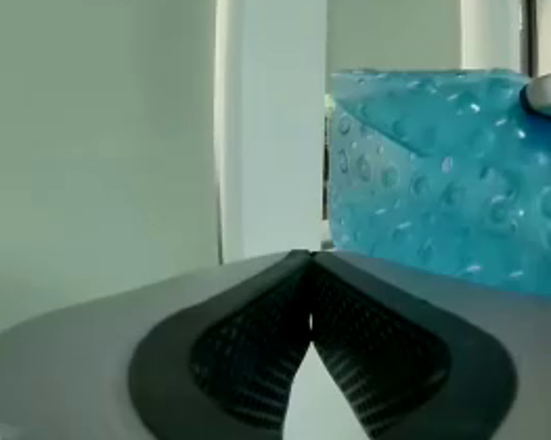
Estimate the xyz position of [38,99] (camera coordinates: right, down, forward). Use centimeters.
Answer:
(-51.2, -21.4, 56.4)

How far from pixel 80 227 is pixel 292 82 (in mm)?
583

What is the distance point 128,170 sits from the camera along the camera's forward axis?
0.70 meters

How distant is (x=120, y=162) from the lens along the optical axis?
683 mm

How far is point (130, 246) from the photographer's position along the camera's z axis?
2.509 ft

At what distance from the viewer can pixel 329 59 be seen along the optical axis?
786 mm

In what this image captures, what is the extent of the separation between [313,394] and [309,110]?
72.6 cm

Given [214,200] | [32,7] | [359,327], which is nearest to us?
[359,327]

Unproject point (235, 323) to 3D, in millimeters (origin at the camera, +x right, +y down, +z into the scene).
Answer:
(-10, 26, 81)

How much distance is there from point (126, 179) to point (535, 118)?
74.5cm

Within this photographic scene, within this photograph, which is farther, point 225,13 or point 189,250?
point 189,250

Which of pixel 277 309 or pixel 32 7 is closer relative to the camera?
pixel 277 309

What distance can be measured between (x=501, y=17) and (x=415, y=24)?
37.8 cm

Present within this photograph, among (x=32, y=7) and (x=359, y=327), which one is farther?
(x=32, y=7)

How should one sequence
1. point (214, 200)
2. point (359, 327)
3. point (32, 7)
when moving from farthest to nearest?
point (214, 200) > point (32, 7) > point (359, 327)

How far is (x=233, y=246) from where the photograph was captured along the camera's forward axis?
2.564ft

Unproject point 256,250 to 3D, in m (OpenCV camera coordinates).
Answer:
(-0.041, 0.067, 0.726)

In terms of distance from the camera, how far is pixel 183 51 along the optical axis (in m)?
0.64

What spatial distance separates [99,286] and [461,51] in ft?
4.68

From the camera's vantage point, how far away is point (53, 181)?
640 millimetres

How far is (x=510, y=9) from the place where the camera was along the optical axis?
2.618 feet

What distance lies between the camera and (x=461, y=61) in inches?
39.53

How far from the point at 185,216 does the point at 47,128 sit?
37.4 centimetres
